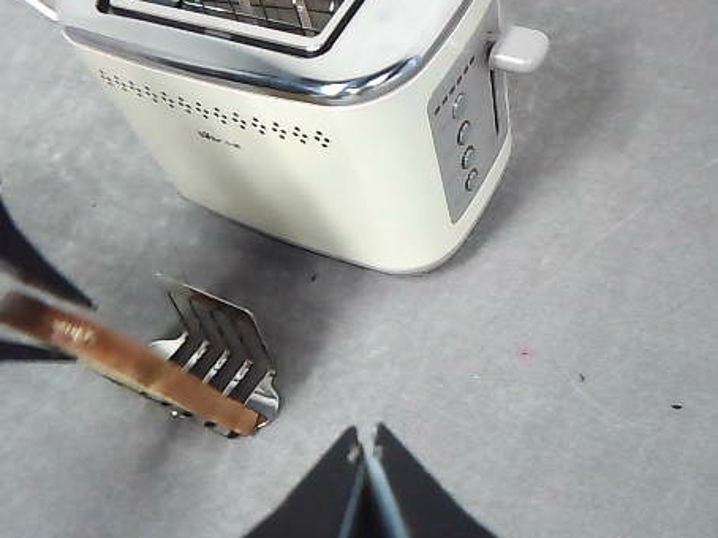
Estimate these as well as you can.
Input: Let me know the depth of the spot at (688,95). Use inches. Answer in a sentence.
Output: Measured from the camera, the spot at (688,95) is 20.2 in away.
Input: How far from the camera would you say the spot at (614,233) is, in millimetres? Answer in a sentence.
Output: The distance from the camera to the spot at (614,233) is 468 mm.
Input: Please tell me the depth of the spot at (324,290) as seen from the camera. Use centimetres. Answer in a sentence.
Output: The spot at (324,290) appears at a camera distance of 49.9 cm.
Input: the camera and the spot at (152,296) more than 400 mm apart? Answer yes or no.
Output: Yes
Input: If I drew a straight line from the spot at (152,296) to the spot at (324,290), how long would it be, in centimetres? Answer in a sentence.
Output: Between the spot at (152,296) and the spot at (324,290), the distance is 13.4 cm.
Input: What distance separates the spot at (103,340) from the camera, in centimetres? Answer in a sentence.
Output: In camera coordinates, the spot at (103,340) has a depth of 35.0 cm.
